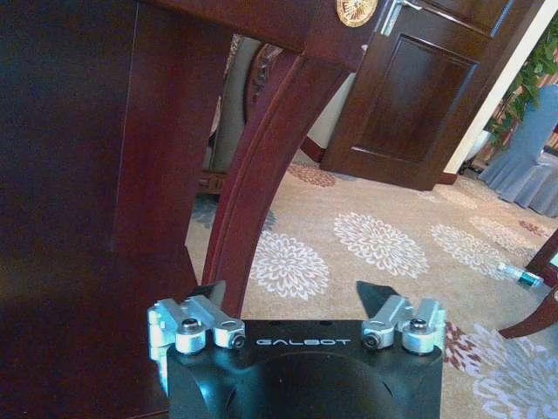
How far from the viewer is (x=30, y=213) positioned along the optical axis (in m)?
0.67

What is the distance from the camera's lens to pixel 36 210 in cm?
67.1

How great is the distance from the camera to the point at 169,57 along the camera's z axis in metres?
0.64
